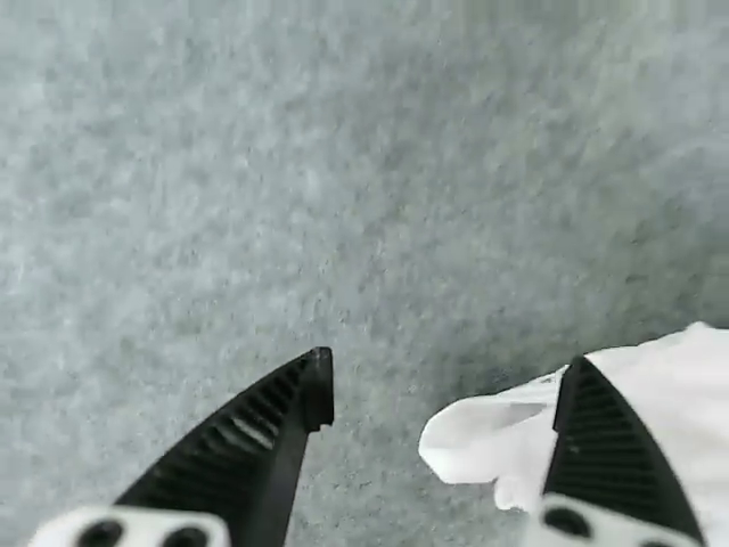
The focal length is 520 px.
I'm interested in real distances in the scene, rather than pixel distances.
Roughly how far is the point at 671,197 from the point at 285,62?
0.15m

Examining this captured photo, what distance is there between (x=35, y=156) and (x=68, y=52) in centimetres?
3.6

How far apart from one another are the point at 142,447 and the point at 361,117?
0.483ft

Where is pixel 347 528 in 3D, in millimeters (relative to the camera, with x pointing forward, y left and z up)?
(209, 2, -104)

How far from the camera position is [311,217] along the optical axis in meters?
0.18

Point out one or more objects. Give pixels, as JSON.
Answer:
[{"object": "white shirt", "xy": [484, 439]}]

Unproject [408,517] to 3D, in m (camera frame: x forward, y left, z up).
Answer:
(0.210, -0.022, -0.101)

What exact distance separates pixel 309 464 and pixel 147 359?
0.07 m

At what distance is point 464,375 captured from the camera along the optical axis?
19.9 cm

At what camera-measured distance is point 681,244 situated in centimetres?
19.5

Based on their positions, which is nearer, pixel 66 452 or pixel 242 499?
pixel 242 499

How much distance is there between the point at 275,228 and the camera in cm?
18.5

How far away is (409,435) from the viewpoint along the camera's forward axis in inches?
8.00

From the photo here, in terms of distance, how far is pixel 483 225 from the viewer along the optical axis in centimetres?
18.9

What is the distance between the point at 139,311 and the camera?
188 mm

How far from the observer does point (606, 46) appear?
0.590ft

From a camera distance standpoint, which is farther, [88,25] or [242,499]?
[88,25]
